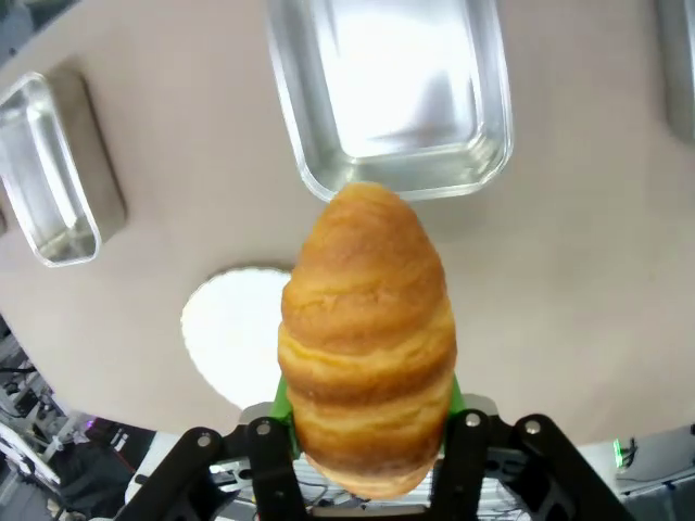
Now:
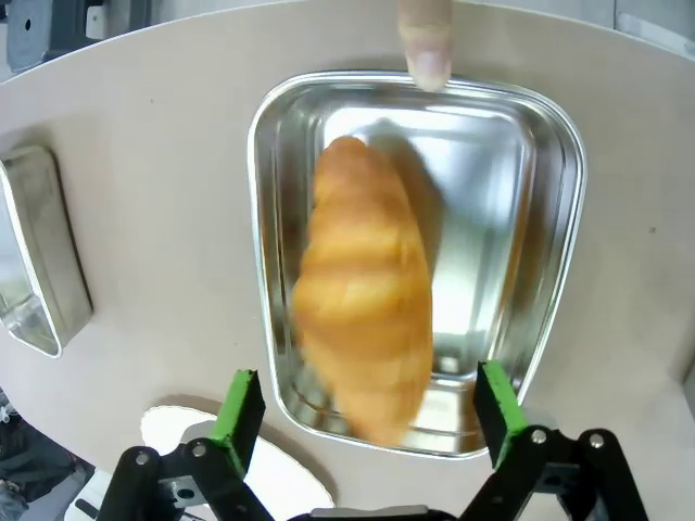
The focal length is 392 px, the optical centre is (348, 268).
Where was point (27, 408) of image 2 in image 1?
[74, 389]
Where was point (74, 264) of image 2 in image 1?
[108, 168]
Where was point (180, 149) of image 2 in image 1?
[195, 26]
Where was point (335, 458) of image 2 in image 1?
hidden
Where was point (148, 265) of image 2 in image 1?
[176, 138]
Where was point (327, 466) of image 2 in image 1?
hidden
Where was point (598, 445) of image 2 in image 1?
on the gripper
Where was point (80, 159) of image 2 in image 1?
[108, 71]
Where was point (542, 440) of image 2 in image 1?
on the gripper
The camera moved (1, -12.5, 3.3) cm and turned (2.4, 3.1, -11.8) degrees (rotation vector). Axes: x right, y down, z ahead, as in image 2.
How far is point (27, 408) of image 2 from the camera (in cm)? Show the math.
Match in image 1: (74, 389)
Lens distortion: too large to triangulate
Depth by eye ≈ 52.6 cm
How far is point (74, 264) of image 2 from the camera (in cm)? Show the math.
Match in image 1: (108, 168)
Lens distortion: too large to triangulate
Depth by eye ≈ 27.6 cm
